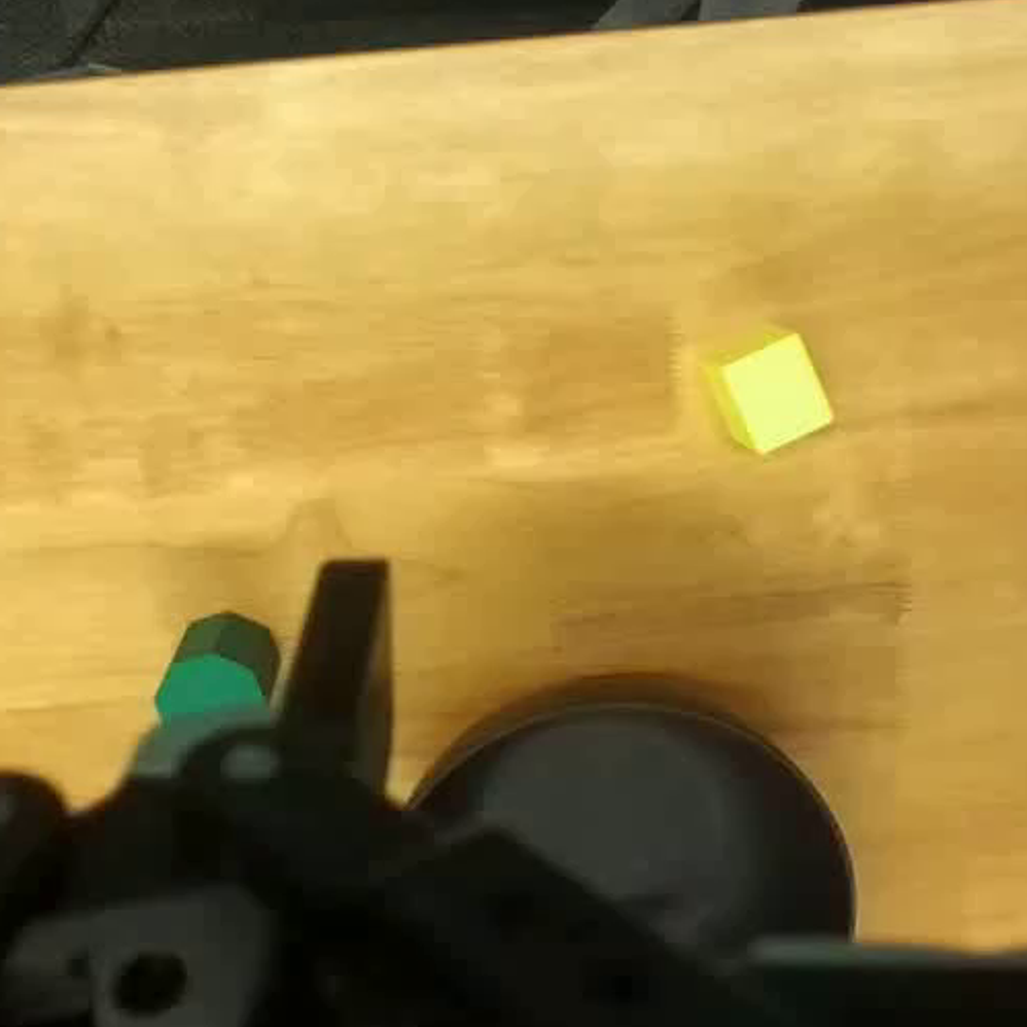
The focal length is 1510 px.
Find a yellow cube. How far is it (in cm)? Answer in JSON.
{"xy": [770, 394], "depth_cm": 52.0}
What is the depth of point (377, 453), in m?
0.547
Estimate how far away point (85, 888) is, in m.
0.109
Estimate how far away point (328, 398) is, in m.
0.540
